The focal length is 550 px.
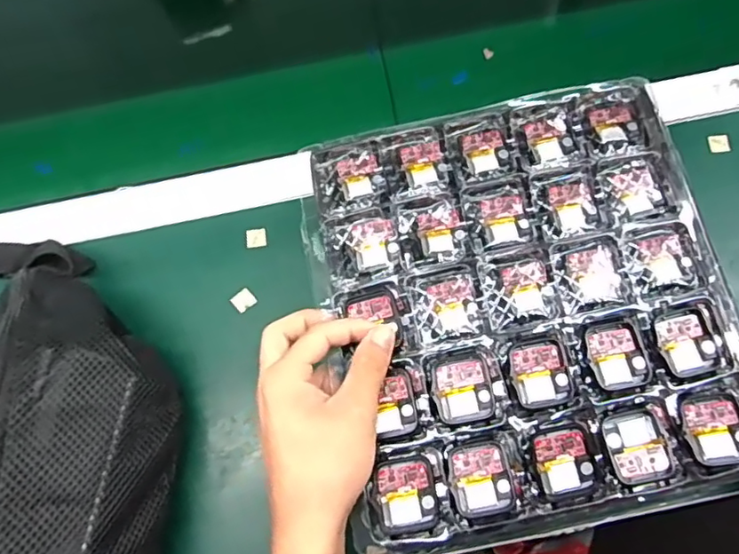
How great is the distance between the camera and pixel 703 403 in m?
0.324

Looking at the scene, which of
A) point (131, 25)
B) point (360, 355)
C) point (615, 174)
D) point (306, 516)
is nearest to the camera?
point (306, 516)

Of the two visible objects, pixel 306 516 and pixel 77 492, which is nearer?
pixel 306 516

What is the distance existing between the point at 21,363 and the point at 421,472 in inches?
10.18

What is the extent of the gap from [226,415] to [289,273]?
12.1 cm

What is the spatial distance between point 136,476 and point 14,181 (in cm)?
31.3

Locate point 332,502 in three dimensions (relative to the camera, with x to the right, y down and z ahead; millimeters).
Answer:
(-20, 128, 310)

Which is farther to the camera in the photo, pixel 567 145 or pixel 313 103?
pixel 313 103

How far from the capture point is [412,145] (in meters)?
0.419

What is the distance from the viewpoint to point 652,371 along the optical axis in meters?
0.330

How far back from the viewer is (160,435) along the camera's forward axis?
0.393 metres

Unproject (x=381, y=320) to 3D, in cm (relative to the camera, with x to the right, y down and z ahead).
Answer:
(0.9, 2.9, 37.0)

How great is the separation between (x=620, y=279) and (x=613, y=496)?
0.139 meters

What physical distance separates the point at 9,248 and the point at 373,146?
31.7 cm

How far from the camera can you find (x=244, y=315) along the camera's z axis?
1.493 feet

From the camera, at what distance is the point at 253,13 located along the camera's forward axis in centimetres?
112.1

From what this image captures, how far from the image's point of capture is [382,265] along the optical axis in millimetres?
388

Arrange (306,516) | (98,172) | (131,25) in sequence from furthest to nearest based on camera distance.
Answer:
(131,25)
(98,172)
(306,516)

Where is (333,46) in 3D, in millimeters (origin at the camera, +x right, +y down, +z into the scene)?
(-67, -455, 1128)

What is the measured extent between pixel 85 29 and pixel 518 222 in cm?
117.5

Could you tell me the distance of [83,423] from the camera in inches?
14.30

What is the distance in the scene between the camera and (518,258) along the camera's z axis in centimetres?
37.4
